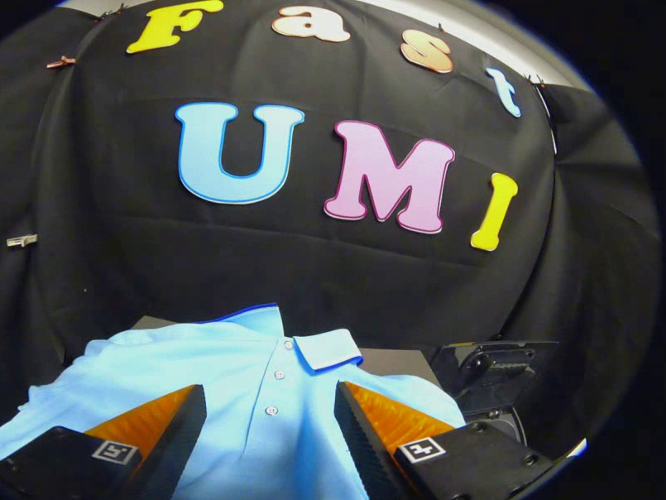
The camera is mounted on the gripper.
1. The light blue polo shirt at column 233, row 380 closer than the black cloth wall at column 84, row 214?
yes
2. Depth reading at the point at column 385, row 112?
26.8 inches
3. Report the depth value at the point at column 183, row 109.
21.4 inches
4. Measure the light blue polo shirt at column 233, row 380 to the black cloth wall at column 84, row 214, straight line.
30.3 inches
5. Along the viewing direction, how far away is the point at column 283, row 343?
9.4 inches
